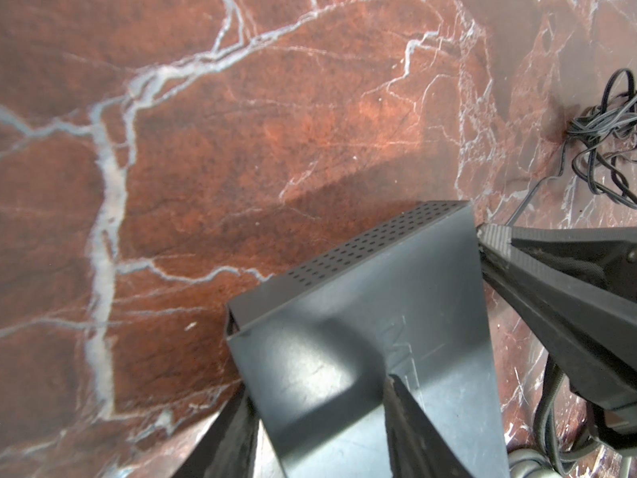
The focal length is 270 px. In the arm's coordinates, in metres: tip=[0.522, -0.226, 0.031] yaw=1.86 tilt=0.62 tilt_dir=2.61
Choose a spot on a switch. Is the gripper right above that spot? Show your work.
Switch: pixel (356, 330)
Spot straight below the gripper: (320, 393)
Gap right in the picture ≈ 0.008 m
Gap up in the picture ≈ 0.023 m
Picture right, in the arm's axes = (cos(yaw), sin(yaw)) = (cos(1.86), sin(1.86)) = (-0.285, 0.958)
Picture up, in the arm's axes = (-sin(yaw), cos(yaw)) = (-0.958, -0.285)
Move = gap right × picture right + gap up × picture up = 0.008 × (-0.285, 0.958) + 0.023 × (-0.958, -0.285) = (-0.024, 0.001) m
Target = tip + move = (0.522, -0.226) + (-0.024, 0.001) = (0.498, -0.225) m
Length of the move = √((-0.024)² + 0.001²) = 0.024 m
Lined up (within 0.02 m)? 0.024 ≥ 0.02, so no
